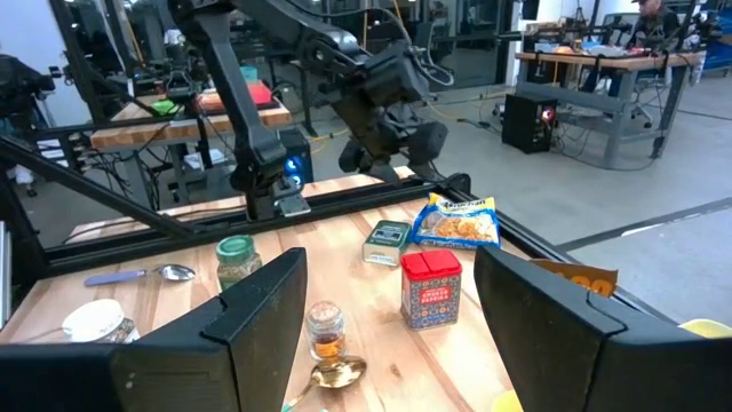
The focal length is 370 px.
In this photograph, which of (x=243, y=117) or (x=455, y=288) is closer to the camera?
(x=455, y=288)

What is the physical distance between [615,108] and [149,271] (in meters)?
3.38

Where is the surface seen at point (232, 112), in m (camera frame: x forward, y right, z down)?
(0.605, -0.213, -0.147)

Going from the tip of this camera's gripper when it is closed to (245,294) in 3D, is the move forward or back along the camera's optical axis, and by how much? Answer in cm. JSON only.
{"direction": "back", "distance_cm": 3.4}

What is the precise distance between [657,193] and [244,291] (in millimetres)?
3245

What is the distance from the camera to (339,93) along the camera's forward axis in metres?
0.50

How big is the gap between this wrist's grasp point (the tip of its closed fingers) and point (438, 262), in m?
0.33

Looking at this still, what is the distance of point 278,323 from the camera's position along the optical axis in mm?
81

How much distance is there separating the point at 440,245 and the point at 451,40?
525.5 cm

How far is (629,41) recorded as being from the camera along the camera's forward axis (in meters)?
3.04

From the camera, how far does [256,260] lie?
0.45 m

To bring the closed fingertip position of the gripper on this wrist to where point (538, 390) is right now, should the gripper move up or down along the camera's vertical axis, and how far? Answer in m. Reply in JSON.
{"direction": "down", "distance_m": 0.024}

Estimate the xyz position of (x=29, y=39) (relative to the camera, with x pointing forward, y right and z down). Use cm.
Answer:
(199.9, -180.9, -88.4)

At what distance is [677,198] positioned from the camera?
2.50 m

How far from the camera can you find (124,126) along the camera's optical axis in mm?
1527

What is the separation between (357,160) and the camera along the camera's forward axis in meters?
0.60

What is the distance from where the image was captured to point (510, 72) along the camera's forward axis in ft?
18.40

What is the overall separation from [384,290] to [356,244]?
0.13 meters

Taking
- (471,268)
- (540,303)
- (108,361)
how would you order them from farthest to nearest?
(471,268)
(540,303)
(108,361)

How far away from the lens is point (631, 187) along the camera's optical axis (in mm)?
2704

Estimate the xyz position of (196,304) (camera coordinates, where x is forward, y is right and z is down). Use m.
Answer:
(0.506, -0.229, 0.139)

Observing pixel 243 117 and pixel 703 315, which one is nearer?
pixel 243 117

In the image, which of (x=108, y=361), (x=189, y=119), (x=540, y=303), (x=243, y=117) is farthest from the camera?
(x=189, y=119)

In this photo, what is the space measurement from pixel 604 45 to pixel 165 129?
3564 mm

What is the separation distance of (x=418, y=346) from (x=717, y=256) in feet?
7.64

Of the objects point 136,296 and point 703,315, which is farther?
point 703,315

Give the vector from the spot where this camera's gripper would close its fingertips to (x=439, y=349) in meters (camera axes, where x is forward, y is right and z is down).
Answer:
(0.311, 0.075, 0.147)
